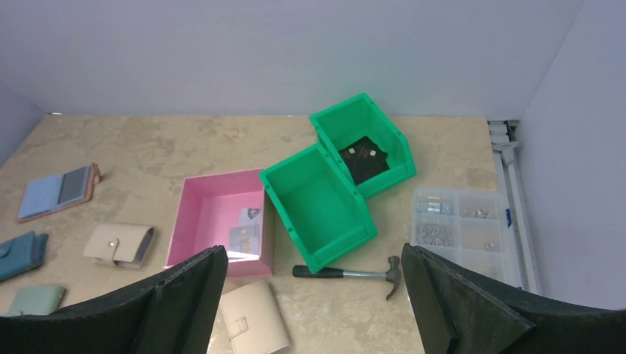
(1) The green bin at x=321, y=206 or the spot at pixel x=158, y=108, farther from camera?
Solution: the spot at pixel x=158, y=108
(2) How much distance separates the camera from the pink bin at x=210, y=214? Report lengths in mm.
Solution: 601 millimeters
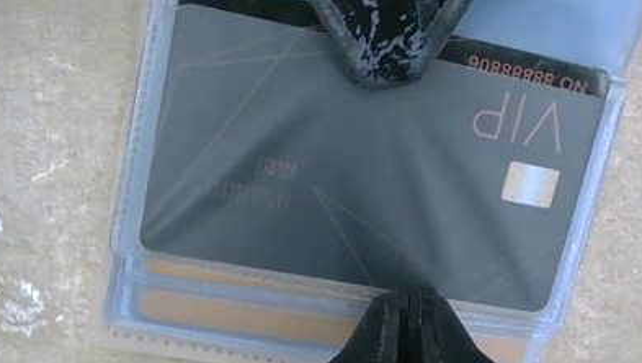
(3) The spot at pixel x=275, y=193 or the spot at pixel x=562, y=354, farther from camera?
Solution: the spot at pixel x=562, y=354
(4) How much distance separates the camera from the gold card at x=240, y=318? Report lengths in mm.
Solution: 159 millimeters
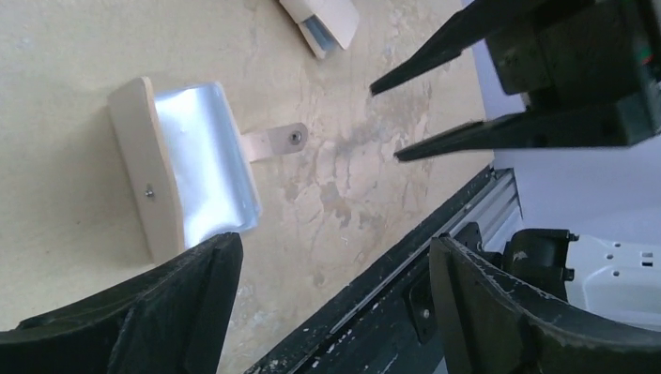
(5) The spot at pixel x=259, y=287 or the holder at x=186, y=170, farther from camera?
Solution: the spot at pixel x=259, y=287
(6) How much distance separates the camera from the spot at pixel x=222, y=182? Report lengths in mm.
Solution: 261 millimeters
